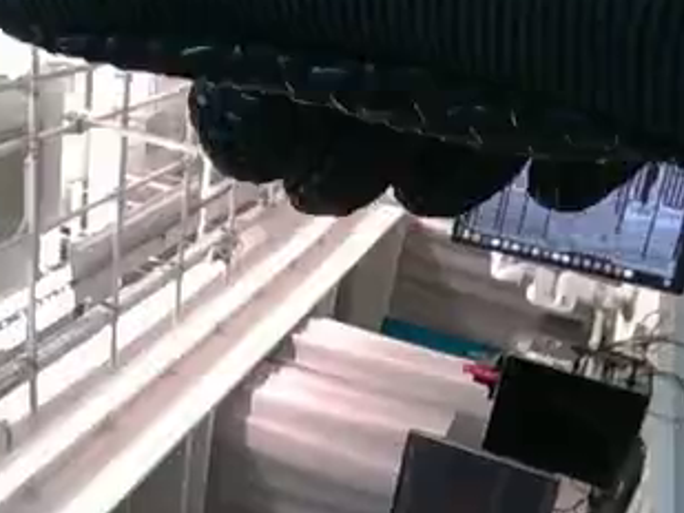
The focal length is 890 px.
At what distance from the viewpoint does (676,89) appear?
60mm

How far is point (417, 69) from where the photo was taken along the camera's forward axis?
2.66 inches

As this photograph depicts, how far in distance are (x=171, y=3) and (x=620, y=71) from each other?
36mm

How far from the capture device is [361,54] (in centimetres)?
6.9

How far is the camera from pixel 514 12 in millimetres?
63

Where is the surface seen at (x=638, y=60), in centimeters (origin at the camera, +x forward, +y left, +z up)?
(6.1, -2.0, 1.3)

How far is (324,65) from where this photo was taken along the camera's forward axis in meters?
0.071

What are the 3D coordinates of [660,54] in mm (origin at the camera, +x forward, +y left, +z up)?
(60, -21, 13)

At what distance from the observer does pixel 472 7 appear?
64mm

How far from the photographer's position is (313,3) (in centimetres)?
6.8

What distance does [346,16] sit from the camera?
6.8cm

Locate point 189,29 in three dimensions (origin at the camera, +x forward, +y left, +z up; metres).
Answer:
(0.075, 0.013, 0.019)

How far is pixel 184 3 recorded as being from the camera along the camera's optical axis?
0.074 metres
